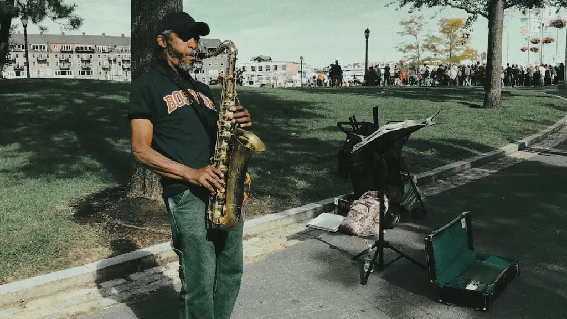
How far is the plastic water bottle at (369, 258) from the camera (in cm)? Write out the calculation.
Edge pixels: (368, 244), (367, 271)
True size: about 26.5 cm
Size in pixels = sqrt((368 - 367)^2 + (271 - 244)^2) = 27 px
Focal length: about 500 px
Depth = focal length * true size / size in pixels = 500 * 26.5 / 27 = 490.7 cm
